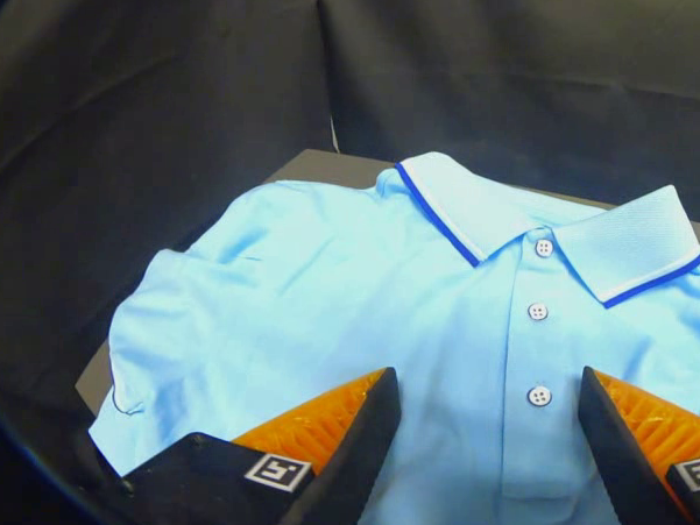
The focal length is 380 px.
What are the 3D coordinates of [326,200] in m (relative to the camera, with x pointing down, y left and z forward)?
(-0.050, 0.018, 0.277)

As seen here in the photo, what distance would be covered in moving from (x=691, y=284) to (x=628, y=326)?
50 mm

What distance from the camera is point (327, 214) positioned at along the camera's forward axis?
10.53 inches

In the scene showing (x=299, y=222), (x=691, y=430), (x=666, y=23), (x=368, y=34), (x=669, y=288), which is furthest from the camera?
(x=368, y=34)

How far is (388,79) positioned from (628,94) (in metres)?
0.479

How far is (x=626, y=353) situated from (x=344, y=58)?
2.494 feet

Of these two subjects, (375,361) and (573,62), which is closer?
(375,361)

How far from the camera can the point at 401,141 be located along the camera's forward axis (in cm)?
78.5

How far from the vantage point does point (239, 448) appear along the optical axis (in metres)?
0.091

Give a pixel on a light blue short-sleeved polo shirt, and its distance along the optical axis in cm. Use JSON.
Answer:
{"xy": [395, 307], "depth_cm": 20.2}

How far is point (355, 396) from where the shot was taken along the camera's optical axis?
0.136 m

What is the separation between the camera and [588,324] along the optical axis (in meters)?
0.161

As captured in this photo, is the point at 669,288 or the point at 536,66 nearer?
the point at 669,288

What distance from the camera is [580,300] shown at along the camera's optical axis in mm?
172

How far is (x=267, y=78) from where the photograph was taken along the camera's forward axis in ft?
2.143

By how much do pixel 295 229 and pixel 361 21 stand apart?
611mm

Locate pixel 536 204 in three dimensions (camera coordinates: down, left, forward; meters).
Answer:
(-0.046, -0.126, 0.236)

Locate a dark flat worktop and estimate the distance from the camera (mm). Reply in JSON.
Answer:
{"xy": [325, 168], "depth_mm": 347}

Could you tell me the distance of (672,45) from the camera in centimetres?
38.3
